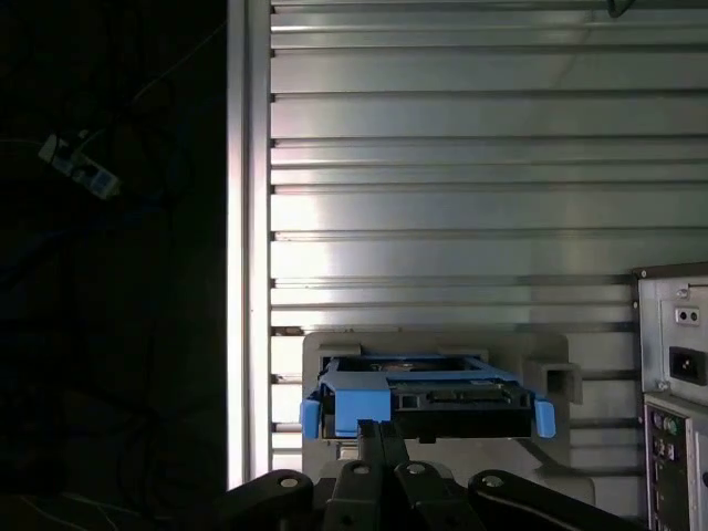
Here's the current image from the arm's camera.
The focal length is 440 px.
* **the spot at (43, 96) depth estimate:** 47.5 in.
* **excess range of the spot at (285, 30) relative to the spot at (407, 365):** 3.0 in.
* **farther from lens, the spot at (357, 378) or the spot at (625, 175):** The spot at (625, 175).
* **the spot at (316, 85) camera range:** 14.7 in.
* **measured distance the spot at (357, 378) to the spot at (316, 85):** 10.3 in.
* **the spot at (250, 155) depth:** 14.7 in.
